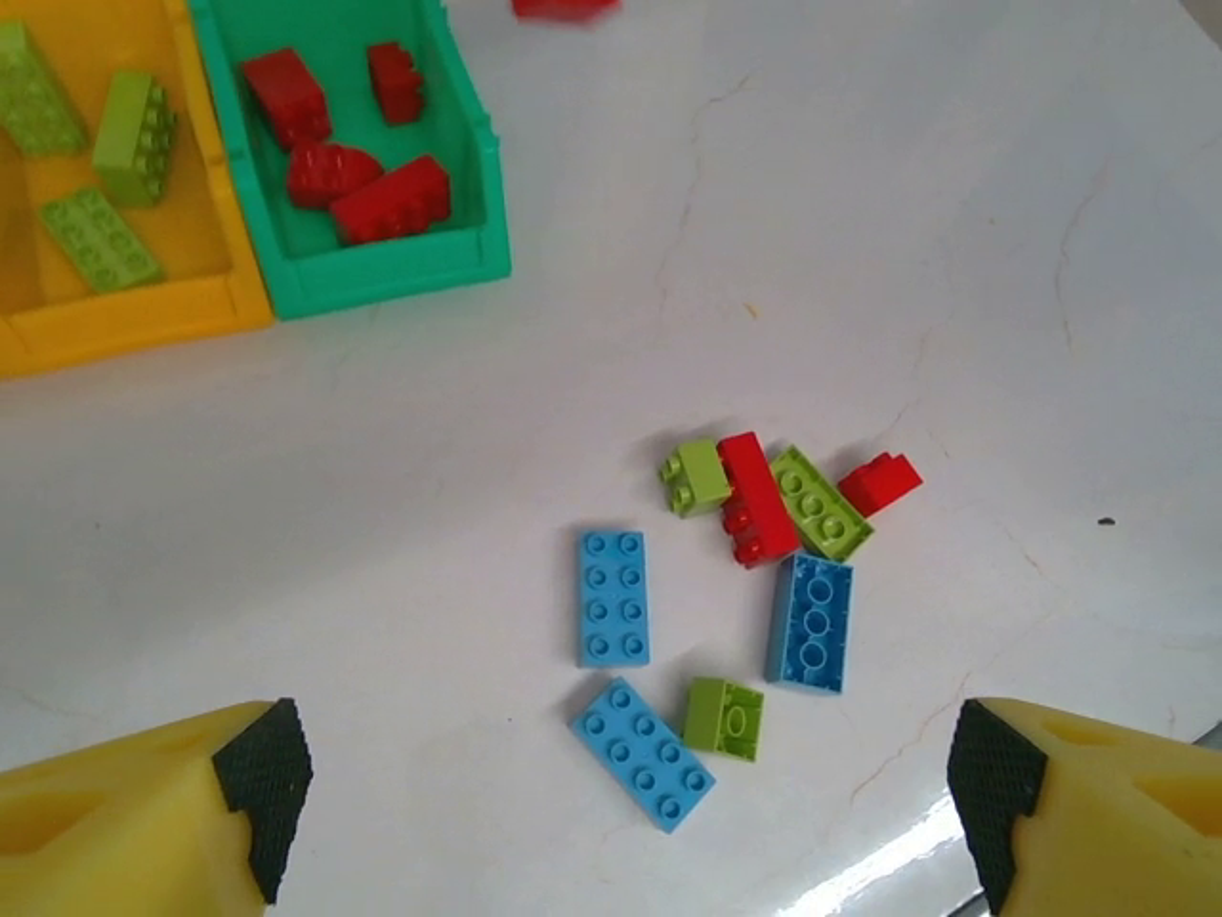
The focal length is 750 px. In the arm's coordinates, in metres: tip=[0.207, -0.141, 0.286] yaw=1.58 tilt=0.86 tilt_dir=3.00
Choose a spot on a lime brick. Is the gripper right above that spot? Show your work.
Lime brick: at (134, 142)
Spot straight below the gripper: (523, 761)
Gap right in the picture ≈ -0.210 m
Gap up in the picture ≈ 0.292 m
Picture right, in the arm's axes = (cos(yaw), sin(yaw)) = (cos(1.58), sin(1.58)) = (-0.009, 1.000)
Picture up, in the arm's axes = (-sin(yaw), cos(yaw)) = (-1.000, -0.009)
Move = gap right * picture right + gap up * picture up = -0.210 * (-0.009, 1.000) + 0.292 * (-1.000, -0.009) = (-0.290, -0.213) m
Target = tip + move = (0.207, -0.141) + (-0.290, -0.213) = (-0.083, -0.354) m
Distance to move = sqrt((-0.290)^2 + (-0.213)^2) = 0.360 m
Lined up (within 0.02 m)? 0.360 >= 0.02, so no
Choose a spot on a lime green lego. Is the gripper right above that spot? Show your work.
Lime green lego: at (833, 530)
Spot straight below the gripper: (523, 761)
Gap right in the picture ≈ 0.159 m
Gap up in the picture ≈ 0.113 m
Picture right, in the arm's axes = (cos(yaw), sin(yaw)) = (cos(1.58), sin(1.58)) = (-0.009, 1.000)
Picture up, in the arm's axes = (-sin(yaw), cos(yaw)) = (-1.000, -0.009)
Move = gap right * picture right + gap up * picture up = 0.159 * (-0.009, 1.000) + 0.113 * (-1.000, -0.009) = (-0.114, 0.158) m
Target = tip + move = (0.207, -0.141) + (-0.114, 0.158) = (0.093, 0.017) m
Distance to move = sqrt((-0.114)^2 + 0.158^2) = 0.195 m
Lined up (within 0.02 m)? 0.195 >= 0.02, so no
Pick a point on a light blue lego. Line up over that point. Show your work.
Light blue lego: at (808, 639)
Spot straight below the gripper: (523, 761)
Gap right in the picture ≈ 0.137 m
Gap up in the picture ≈ 0.055 m
Picture right, in the arm's axes = (cos(yaw), sin(yaw)) = (cos(1.58), sin(1.58)) = (-0.009, 1.000)
Picture up, in the arm's axes = (-sin(yaw), cos(yaw)) = (-1.000, -0.009)
Move = gap right * picture right + gap up * picture up = 0.137 * (-0.009, 1.000) + 0.055 * (-1.000, -0.009) = (-0.056, 0.137) m
Target = tip + move = (0.207, -0.141) + (-0.056, 0.137) = (0.151, -0.004) m
Distance to move = sqrt((-0.056)^2 + 0.137^2) = 0.148 m
Already lined up (within 0.02 m)? 0.148 >= 0.02, so no
